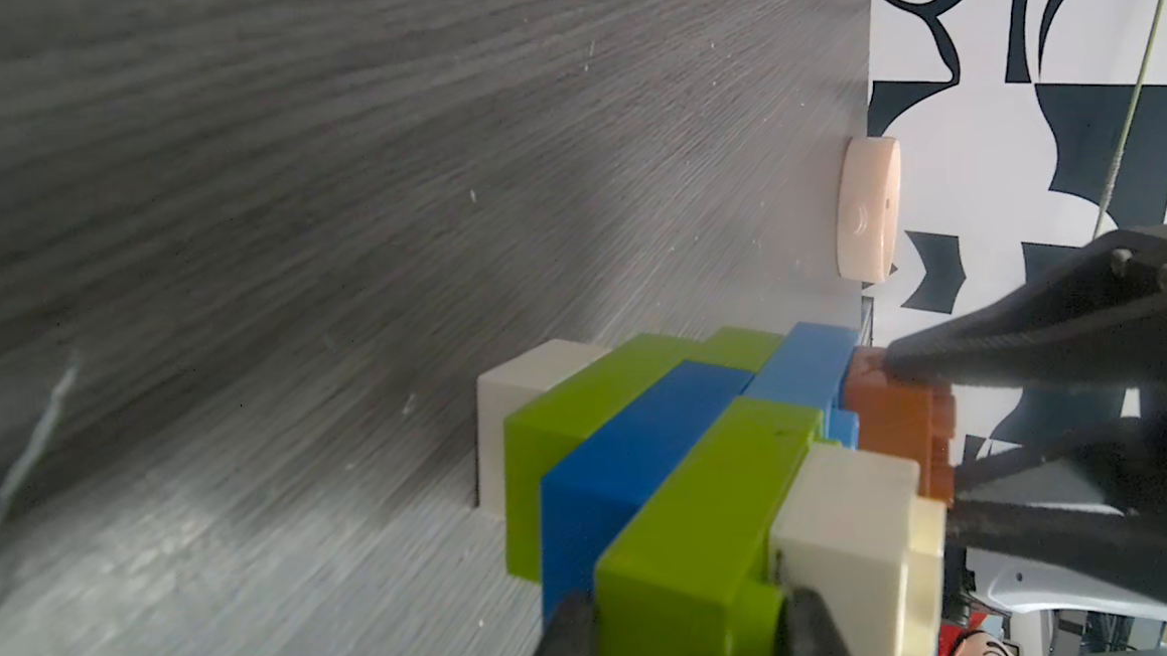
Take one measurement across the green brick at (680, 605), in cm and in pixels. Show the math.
Real size ≈ 2.2 cm
Edge pixels: (597, 593), (776, 619)
Size in pixels = √((776 - 597)² + (619 - 593)²) = 181 px
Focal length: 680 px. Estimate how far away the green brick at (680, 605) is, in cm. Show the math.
Distance = focal length · real size / size in pixels = 680 · 2.2 / 181 = 8.3 cm
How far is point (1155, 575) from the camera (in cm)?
13.7
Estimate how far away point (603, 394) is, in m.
0.137
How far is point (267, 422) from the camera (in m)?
0.104
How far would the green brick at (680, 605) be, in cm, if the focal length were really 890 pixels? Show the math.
Distance = focal length · real size / size in pixels = 890 · 2.2 / 181 = 10.8 cm
